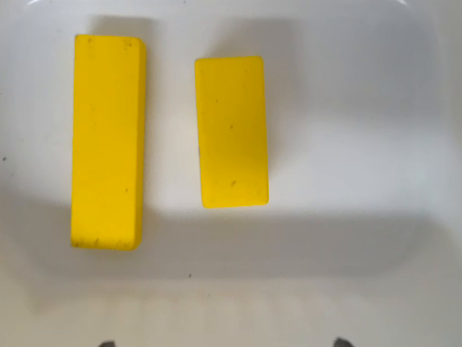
width across the yellow block at pixel <110, 58>: 0.031 m
